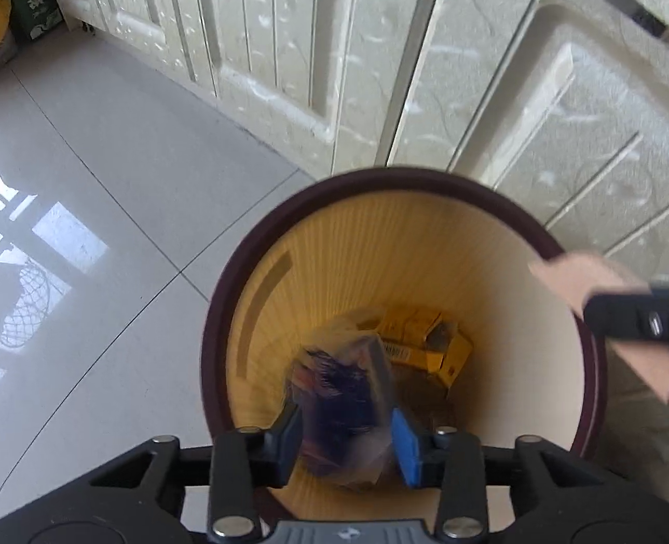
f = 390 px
From the viewpoint of this photo, the point at 509,460 is 0.081m away.
Weighing the point at 460,334 against the point at 562,77 for camera distance, the nearer is the point at 562,77.
The z-distance from the camera to the point at 222,174 is 0.549m.
